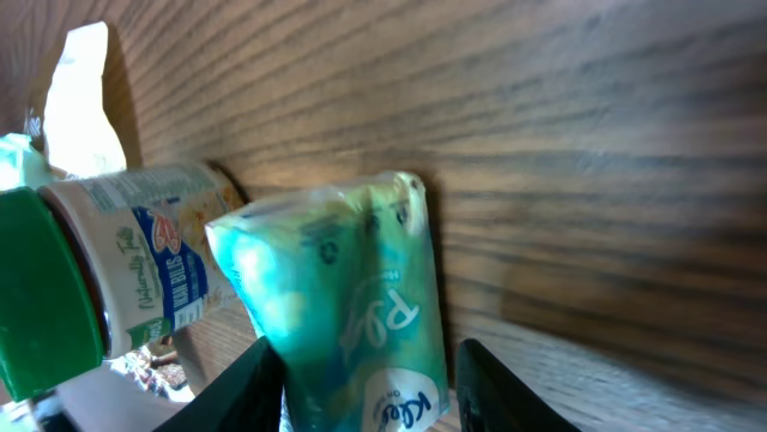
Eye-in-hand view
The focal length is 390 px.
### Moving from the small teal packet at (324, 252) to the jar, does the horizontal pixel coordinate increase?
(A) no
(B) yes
(A) no

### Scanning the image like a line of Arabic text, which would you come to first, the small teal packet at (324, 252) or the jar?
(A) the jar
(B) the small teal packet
(B) the small teal packet

